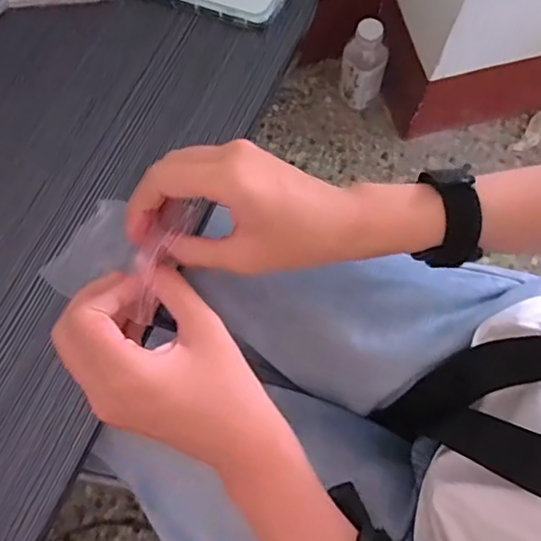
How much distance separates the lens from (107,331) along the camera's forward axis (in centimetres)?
27.1

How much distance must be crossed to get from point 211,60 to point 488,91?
595 millimetres

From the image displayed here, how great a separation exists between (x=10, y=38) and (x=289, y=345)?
0.324 metres

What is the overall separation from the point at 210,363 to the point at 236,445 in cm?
4.2

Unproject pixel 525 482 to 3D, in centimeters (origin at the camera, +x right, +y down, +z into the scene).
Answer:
(13.8, 11.4, 30.6)

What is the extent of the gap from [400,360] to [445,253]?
0.324 ft

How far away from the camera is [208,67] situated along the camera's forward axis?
0.417 meters

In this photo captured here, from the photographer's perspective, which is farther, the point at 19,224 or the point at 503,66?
the point at 503,66

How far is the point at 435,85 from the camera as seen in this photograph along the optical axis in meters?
0.796

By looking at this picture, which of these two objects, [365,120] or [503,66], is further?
[365,120]

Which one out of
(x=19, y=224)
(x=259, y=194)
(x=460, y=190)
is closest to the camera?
(x=259, y=194)

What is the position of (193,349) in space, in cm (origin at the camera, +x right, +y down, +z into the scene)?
(-3.9, 3.9, 28.0)

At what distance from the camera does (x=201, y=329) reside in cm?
28.6

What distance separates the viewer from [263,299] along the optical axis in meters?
0.398

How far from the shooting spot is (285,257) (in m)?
0.303

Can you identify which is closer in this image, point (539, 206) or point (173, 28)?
point (539, 206)

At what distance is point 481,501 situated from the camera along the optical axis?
0.332m

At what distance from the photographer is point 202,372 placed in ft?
0.915

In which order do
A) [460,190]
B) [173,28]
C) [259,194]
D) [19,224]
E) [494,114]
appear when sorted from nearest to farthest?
[259,194], [460,190], [19,224], [173,28], [494,114]

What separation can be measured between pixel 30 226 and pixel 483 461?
0.328 m

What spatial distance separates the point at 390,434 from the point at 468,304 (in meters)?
0.120

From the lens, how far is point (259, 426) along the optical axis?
288 millimetres

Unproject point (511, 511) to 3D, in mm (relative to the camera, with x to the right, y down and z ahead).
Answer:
(138, 137, 325)
